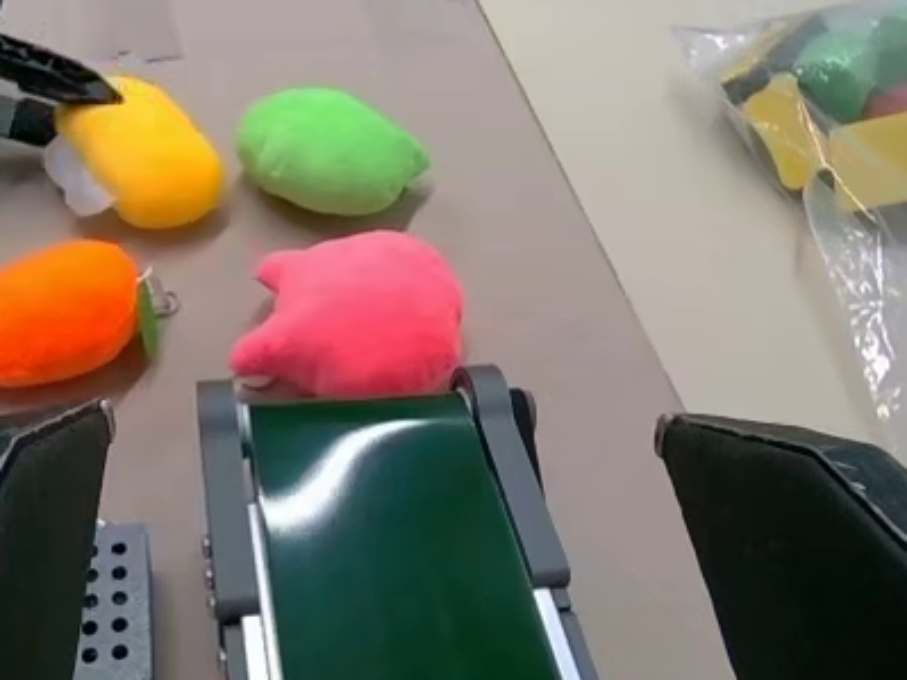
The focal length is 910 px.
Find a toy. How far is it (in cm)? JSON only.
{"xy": [364, 324], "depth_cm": 37.8}
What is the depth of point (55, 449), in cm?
8.3
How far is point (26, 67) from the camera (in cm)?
45.0
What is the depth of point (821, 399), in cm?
43.4
